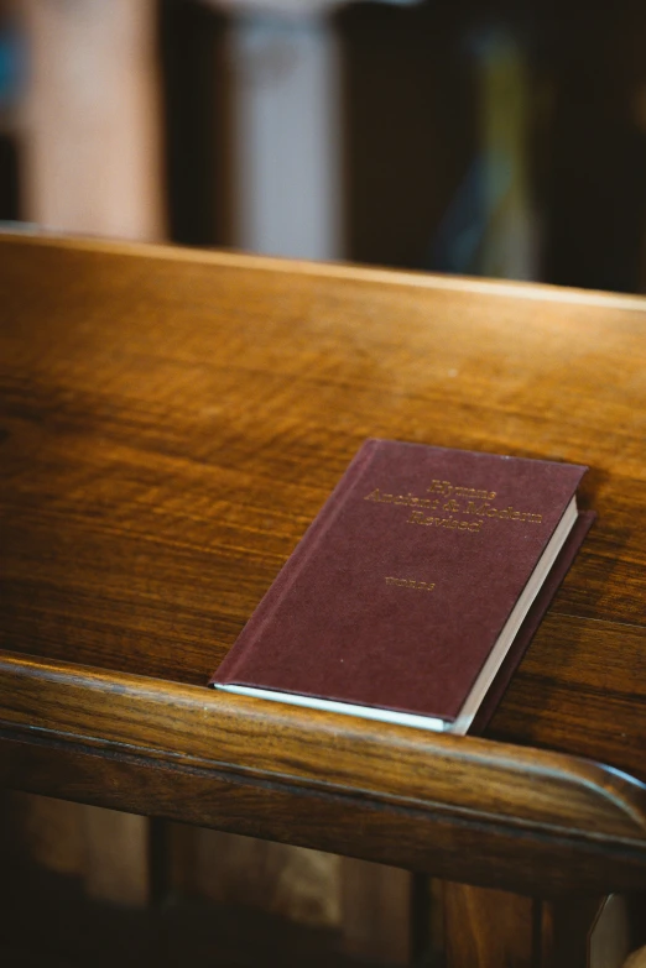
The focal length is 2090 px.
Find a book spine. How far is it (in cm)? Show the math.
Location: (298, 560)
Edge pixels: (212, 684), (375, 439)
Size in the image = √((375 - 212)² + (684 - 439)²) = 294 px
Actual size ≈ 13.7 cm
Depth = focal length · actual size / size in the image = 2090 · 13.7 / 294 = 97.4 cm
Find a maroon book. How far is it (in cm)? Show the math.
Location: (415, 589)
Edge pixels: (240, 692), (582, 470)
Size in the image = √((582 - 240)² + (692 - 470)²) = 408 px
Actual size ≈ 18.1 cm
Depth = focal length · actual size / size in the image = 2090 · 18.1 / 408 = 92.7 cm
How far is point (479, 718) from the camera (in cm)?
87.3
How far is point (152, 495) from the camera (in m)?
1.048
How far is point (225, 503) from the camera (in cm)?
103.4
